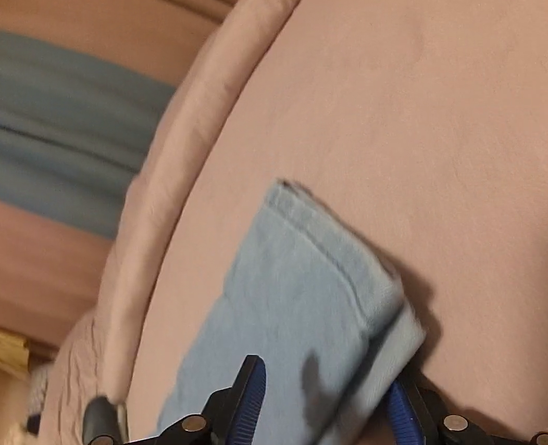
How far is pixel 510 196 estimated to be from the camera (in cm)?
8.7

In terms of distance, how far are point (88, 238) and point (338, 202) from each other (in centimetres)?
127.9

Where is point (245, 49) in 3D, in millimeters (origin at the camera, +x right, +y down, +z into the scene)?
(-48, -250, 410)

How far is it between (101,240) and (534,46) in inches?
54.05

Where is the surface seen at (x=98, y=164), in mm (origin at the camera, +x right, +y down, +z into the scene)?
(-685, -249, 1101)

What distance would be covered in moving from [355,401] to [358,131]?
145 millimetres

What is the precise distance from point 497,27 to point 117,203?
1.28 metres

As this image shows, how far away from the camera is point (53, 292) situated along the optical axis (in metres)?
1.14

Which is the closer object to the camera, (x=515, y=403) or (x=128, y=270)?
(x=515, y=403)

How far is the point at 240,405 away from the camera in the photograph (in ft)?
0.26

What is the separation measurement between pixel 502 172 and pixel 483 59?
6.9 cm

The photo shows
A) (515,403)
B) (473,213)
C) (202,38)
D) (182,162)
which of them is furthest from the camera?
(202,38)

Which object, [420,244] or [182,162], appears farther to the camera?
[182,162]

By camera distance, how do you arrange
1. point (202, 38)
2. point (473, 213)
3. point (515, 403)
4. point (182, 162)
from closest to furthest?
point (515, 403) < point (473, 213) < point (182, 162) < point (202, 38)

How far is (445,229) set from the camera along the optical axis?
10.8 centimetres

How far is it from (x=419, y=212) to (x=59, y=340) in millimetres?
1602

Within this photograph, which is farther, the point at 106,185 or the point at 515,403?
the point at 106,185

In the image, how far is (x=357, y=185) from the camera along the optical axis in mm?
163

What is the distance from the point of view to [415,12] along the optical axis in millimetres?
174

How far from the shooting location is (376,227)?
0.461ft

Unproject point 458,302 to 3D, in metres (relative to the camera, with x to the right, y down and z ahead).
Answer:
(0.062, 0.026, 0.092)

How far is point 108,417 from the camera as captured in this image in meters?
0.55

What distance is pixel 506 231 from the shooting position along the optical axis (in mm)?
85
